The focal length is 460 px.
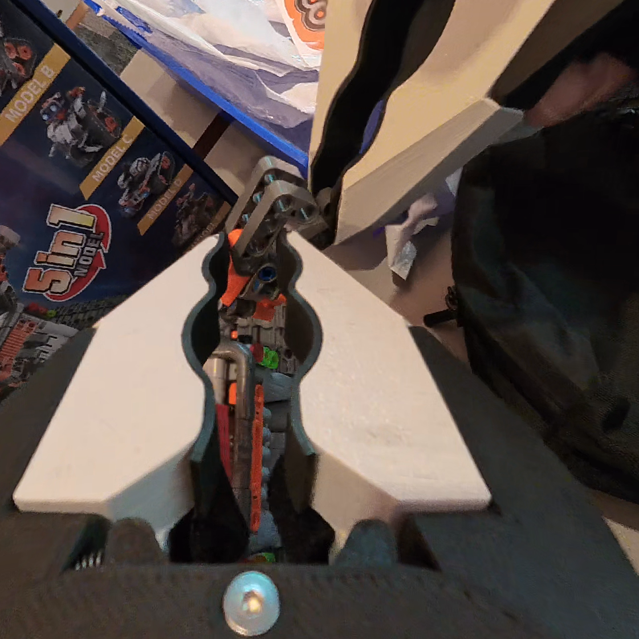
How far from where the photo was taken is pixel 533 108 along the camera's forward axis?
109 millimetres

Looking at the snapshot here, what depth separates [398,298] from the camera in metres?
0.287

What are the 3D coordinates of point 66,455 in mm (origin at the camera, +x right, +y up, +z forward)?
(-38, -20, 66)

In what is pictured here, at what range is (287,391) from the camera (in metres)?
0.207

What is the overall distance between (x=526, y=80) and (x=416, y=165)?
0.096 feet

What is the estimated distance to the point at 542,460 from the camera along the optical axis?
0.076 metres

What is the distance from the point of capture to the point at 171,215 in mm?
261

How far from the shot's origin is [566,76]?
0.333ft

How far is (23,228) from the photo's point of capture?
20.4cm

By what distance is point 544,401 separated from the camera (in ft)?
0.613

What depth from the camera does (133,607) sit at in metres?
0.049

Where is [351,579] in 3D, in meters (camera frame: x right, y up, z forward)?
(0.003, -0.029, 0.055)

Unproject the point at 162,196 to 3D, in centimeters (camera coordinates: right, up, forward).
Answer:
(-9.2, 7.1, 24.9)
